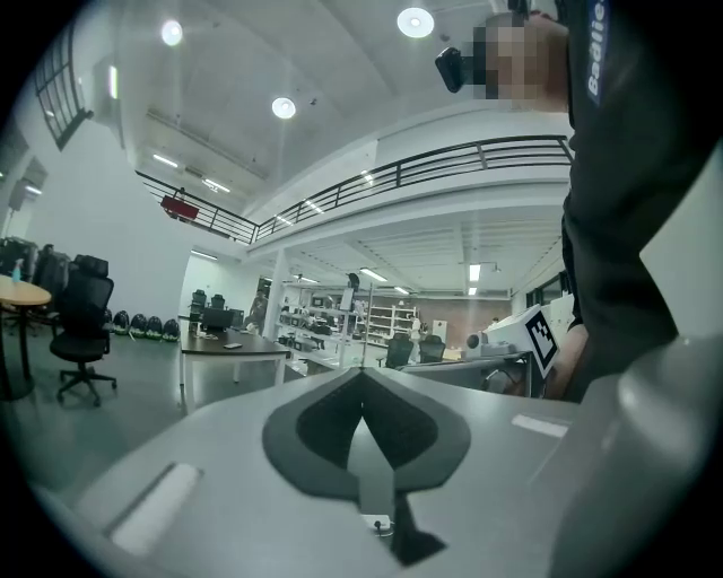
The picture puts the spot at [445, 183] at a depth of 1.59 m.
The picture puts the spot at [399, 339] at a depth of 3.05 m.
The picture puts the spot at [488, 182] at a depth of 1.32 m.
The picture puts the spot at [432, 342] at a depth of 2.87 m.
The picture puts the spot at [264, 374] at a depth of 1.76 m.
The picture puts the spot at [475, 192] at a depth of 1.52 m.
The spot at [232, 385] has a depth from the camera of 1.26 m.
